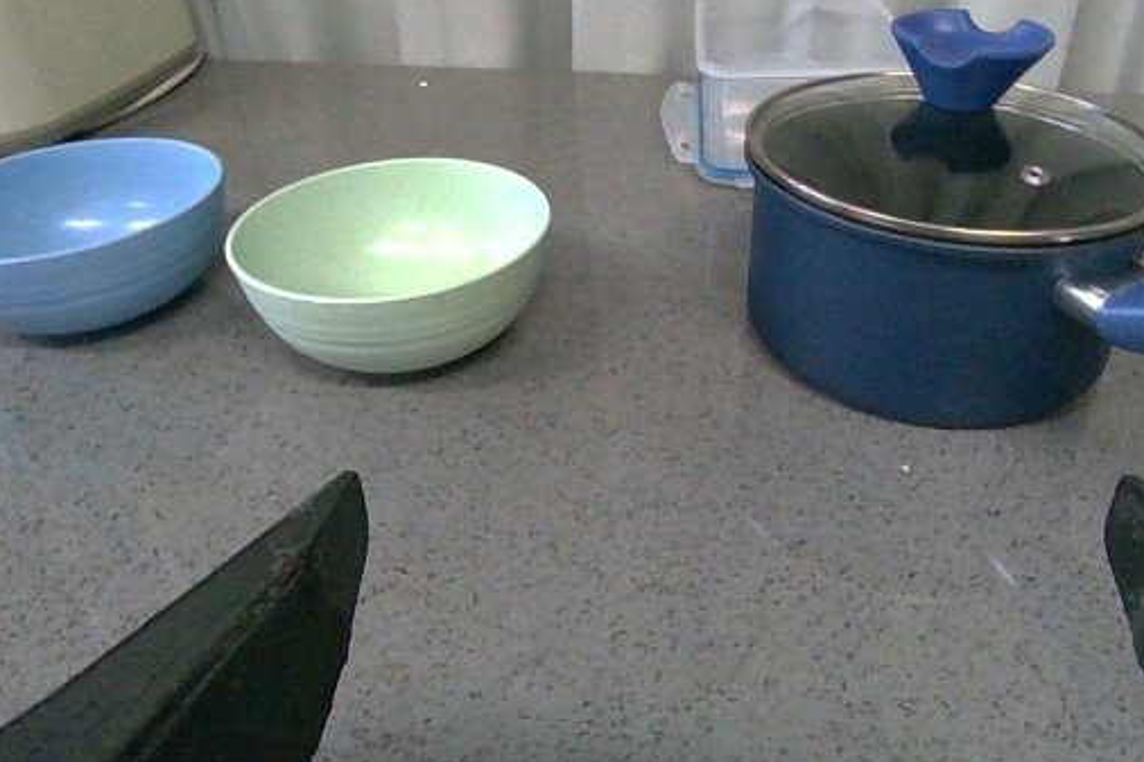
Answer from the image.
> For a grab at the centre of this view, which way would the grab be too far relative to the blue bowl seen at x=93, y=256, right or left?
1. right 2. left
1.
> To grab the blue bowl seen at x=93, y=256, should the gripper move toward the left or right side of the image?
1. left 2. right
1.
